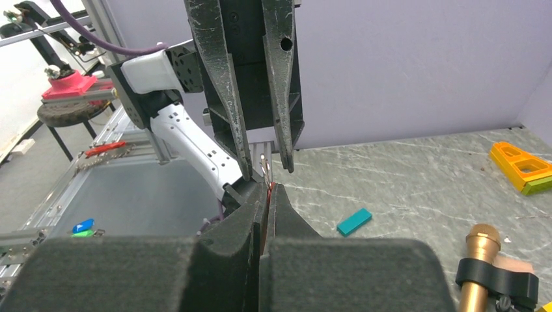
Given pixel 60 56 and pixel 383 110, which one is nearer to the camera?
pixel 383 110

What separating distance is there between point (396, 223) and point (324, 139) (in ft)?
1.04

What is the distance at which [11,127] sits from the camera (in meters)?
2.33

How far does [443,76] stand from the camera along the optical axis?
704 mm

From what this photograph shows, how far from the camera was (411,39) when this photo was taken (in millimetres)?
641

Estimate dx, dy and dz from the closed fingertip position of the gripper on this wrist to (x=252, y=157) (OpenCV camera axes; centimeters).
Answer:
(-7.1, -1.1, 61.8)

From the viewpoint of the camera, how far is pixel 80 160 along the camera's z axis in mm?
813

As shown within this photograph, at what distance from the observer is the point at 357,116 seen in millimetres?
761

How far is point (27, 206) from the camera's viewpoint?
5.907ft

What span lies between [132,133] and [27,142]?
222.8 centimetres

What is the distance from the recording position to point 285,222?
90 mm

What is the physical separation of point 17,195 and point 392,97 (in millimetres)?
2405

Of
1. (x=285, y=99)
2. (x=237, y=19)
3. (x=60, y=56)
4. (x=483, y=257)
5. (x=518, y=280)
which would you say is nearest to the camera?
(x=285, y=99)

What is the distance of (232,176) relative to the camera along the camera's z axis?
48.9 centimetres

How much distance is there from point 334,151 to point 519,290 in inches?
18.12

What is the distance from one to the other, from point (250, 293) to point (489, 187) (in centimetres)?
73.1

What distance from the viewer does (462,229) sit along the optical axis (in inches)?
21.48

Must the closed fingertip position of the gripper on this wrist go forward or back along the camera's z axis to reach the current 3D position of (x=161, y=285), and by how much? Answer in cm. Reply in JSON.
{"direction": "back", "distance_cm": 11.9}

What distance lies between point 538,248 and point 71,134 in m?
2.68

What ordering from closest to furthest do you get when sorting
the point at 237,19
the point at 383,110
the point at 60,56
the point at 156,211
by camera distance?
the point at 237,19
the point at 156,211
the point at 383,110
the point at 60,56

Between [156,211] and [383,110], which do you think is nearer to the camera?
[156,211]

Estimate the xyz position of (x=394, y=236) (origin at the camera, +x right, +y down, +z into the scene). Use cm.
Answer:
(22.1, 16.0, 54.7)

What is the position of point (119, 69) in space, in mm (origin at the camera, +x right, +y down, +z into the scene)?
(-265, -140, 459)

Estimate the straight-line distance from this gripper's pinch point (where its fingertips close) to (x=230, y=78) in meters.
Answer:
0.07

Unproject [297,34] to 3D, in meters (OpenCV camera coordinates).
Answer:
(0.037, -0.264, 0.619)

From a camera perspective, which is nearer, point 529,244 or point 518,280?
point 518,280

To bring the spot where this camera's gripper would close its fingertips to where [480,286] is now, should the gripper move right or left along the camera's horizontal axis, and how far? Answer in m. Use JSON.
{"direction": "right", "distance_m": 0.306}
